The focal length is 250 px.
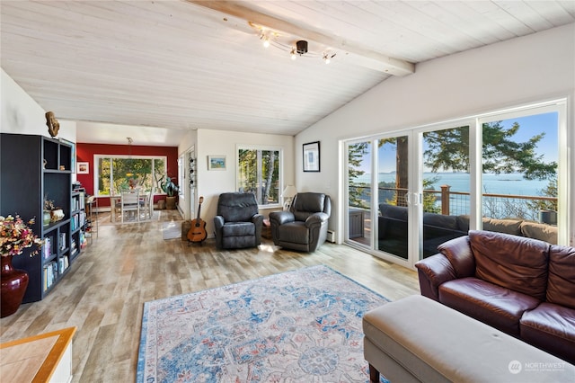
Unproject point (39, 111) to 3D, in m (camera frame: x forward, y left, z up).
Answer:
(3.60, 3.53, 1.13)

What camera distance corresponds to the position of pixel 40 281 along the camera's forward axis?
104 inches

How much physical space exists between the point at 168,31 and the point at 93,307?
111 inches

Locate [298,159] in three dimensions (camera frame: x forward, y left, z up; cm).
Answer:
(587, -26, 74)

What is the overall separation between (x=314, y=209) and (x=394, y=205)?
1496 millimetres

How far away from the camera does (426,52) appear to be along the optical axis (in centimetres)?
299

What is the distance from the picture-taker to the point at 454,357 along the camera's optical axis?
1195 millimetres

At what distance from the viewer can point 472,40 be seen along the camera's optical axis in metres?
2.63

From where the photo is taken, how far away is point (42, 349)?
4.76ft

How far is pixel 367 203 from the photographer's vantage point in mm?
4301

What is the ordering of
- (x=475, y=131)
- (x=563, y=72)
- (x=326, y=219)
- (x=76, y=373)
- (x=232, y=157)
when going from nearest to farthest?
1. (x=76, y=373)
2. (x=563, y=72)
3. (x=475, y=131)
4. (x=326, y=219)
5. (x=232, y=157)

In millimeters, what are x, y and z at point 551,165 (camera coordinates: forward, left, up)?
(2393, -2490, 242)

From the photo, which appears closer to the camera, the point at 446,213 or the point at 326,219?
the point at 446,213

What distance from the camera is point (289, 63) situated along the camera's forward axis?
10.6 ft

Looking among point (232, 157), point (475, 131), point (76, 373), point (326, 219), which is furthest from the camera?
point (232, 157)

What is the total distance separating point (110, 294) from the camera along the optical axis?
2805 mm

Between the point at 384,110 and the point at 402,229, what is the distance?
71.1 inches

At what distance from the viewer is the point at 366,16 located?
2299mm

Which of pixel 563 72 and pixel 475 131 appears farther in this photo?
pixel 475 131

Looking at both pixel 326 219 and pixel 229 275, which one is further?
pixel 326 219

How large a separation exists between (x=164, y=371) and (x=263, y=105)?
3.77 m

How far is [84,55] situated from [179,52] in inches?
38.8

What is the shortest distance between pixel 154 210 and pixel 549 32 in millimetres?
10254
